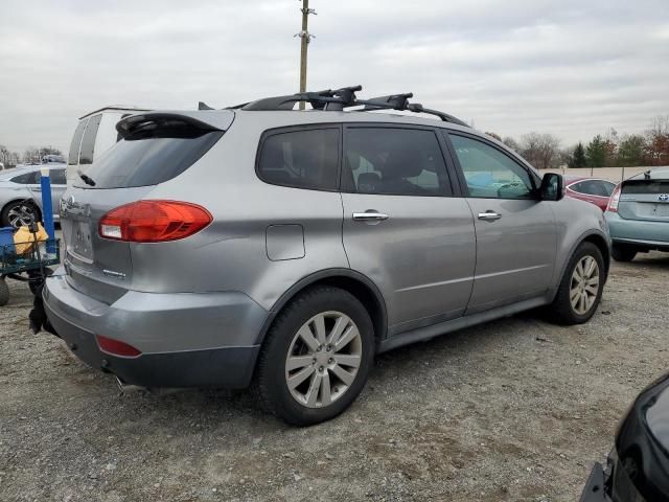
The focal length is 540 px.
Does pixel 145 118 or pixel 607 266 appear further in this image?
pixel 607 266

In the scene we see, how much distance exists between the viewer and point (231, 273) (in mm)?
2484

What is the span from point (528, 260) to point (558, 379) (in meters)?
0.91

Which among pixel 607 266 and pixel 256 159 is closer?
pixel 256 159

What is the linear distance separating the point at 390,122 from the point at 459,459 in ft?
6.52

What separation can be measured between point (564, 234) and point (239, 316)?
2.97m

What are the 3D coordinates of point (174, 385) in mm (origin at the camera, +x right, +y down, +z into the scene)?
(-739, 619, 2504)

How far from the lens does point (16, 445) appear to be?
2744 mm

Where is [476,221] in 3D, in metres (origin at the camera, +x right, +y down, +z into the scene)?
(0.94, -0.20, 3.61)

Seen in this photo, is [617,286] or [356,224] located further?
[617,286]

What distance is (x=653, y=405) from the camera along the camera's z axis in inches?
56.8

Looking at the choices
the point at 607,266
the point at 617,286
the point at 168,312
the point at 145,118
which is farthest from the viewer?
the point at 617,286

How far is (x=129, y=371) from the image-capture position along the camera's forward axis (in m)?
2.43

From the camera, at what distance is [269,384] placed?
105 inches

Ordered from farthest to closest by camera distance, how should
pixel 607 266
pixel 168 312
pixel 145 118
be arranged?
pixel 607 266 > pixel 145 118 > pixel 168 312

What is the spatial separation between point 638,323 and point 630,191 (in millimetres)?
3583

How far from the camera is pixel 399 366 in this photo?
3.76 metres

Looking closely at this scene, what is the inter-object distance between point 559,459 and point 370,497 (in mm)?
974

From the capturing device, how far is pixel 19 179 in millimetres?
11250

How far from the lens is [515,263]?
3.94 meters

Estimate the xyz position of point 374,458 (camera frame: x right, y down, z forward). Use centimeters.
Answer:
(19, 100, 261)

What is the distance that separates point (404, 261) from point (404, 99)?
1.18 metres

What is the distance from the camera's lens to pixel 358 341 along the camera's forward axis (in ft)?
9.85
